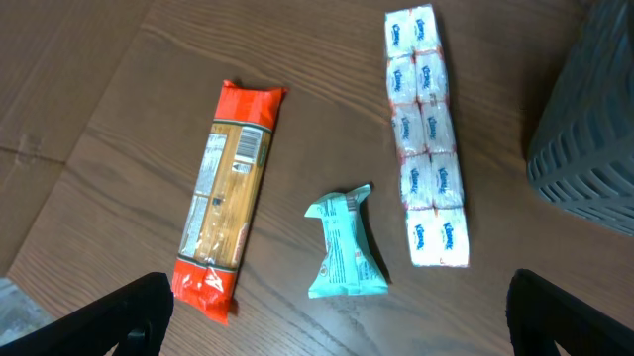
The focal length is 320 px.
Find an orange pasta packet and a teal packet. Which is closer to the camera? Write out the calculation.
Orange pasta packet: at (236, 149), depth ≈ 40.5 cm
Teal packet: at (349, 276), depth ≈ 34.4 cm
Depths: 34.4 < 40.5
Answer: teal packet
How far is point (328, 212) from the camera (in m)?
0.350
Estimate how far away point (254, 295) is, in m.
0.402
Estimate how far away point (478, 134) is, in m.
0.370
